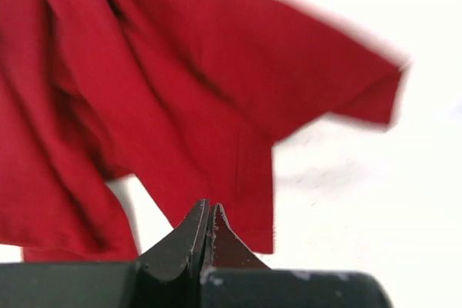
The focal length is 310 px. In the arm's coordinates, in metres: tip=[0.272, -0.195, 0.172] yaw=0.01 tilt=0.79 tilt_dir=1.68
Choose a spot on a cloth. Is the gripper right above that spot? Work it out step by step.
Cloth: at (169, 85)
Where the gripper would land: (231, 176)
Gap right in the picture ≈ -0.052 m
Gap up in the picture ≈ 0.081 m
Picture right, in the arm's axes = (cos(yaw), sin(yaw)) = (cos(0.01), sin(0.01)) = (1.000, 0.010)
Picture up, in the arm's axes = (-sin(yaw), cos(yaw)) = (-0.010, 1.000)
Move = gap right × picture right + gap up × picture up = -0.052 × (1.000, 0.010) + 0.081 × (-0.010, 1.000) = (-0.053, 0.080) m
Goal = tip + move = (0.272, -0.195) + (-0.053, 0.080) = (0.219, -0.115) m
Length of the move = √((-0.053)² + 0.080²) = 0.096 m
Lined up (within 0.02 m)? 0.096 ≥ 0.02, so no
